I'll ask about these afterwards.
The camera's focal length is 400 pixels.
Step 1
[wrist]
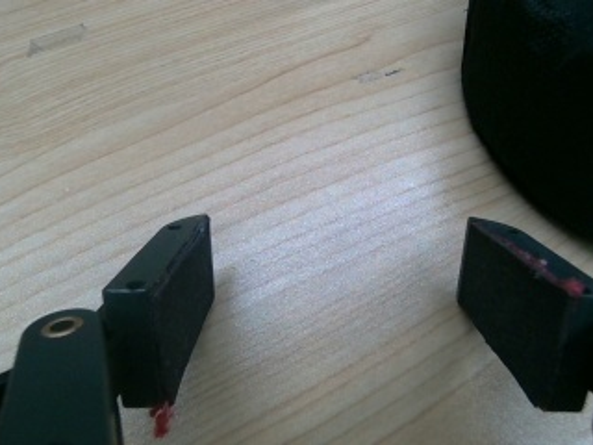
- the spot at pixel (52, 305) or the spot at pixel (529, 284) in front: The spot at pixel (529, 284)
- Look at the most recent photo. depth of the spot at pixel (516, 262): 8.7 centimeters
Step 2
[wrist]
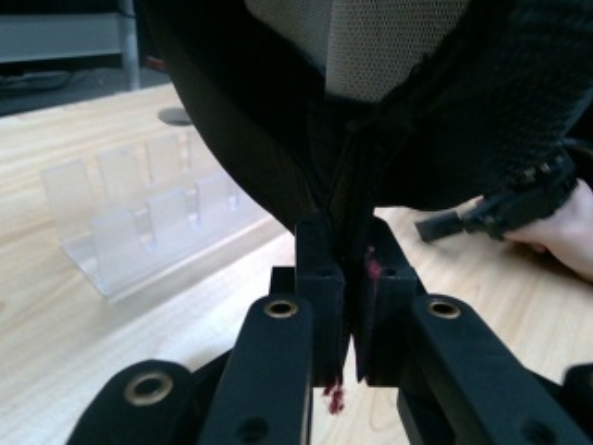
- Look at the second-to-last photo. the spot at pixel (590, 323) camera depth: 7.2 centimeters
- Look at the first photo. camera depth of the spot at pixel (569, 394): 7.6 centimeters
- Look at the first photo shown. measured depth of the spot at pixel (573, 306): 7.1 centimeters
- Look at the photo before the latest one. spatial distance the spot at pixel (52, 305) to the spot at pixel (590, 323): 14.0 centimeters
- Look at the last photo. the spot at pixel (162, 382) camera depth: 6.0 centimeters
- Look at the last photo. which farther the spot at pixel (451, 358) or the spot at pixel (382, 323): The spot at pixel (382, 323)
